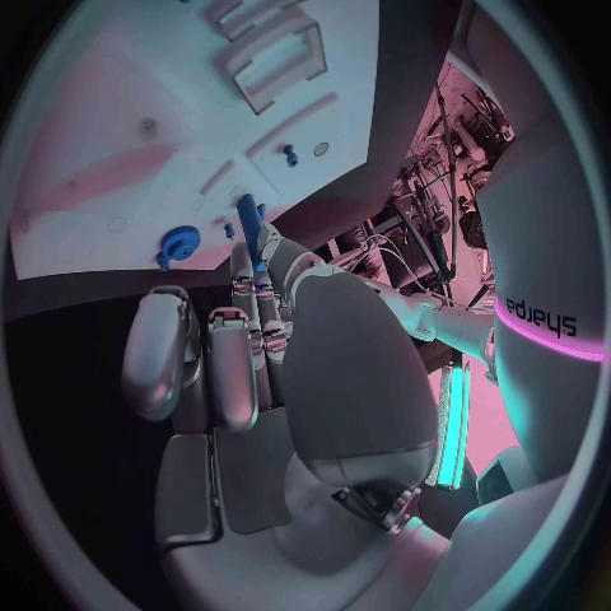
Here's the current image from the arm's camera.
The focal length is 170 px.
- Range to the spot at <224, 178> in inches? Reply in plain English.
- It's 6.9 in away.
- Depth estimate for the spot at <309, 112>, please. Give it in inches. Reply in plain English.
- 5.5 in.
- what's the real distance the spot at <281, 218> to the spot at <224, 178>
Give it in inches. Reply in plain English.
- That's roughly 7.3 in.
- I'm wondering how far the spot at <405, 148> is from the spot at <313, 177>. Give it in inches. Reply in plain English.
- Just about 8.6 in.
- Estimate depth: the spot at <313, 177>. Give it in inches. Reply in plain English.
- Around 10.1 in.
- Is the camera more than 100 in away from the spot at <355, 250>? Answer yes or no.
- no
- I'm trying to tell which is farther from the camera, the spot at <396, 127> or the spot at <405, 148>. Reply in plain English.
- Probably the spot at <405, 148>.
- What depth does the camera see the spot at <281, 218> at in inches? Reply in plain English.
- About 13.9 in from the camera.
